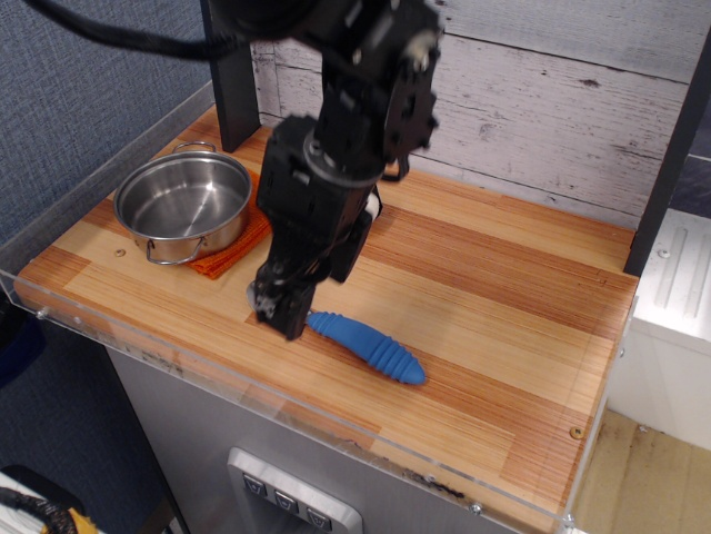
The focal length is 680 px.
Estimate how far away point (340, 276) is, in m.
0.410
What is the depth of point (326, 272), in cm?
41.3
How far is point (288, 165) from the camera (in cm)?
32.0
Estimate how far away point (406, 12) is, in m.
0.240
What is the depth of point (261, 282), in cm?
33.9
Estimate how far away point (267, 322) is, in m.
0.372
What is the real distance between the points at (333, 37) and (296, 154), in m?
0.088
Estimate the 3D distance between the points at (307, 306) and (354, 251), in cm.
6.0
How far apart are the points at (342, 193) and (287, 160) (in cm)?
3.1
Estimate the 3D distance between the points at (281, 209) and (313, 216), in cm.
1.9
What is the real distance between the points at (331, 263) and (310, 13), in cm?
22.3
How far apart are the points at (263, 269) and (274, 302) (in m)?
0.018
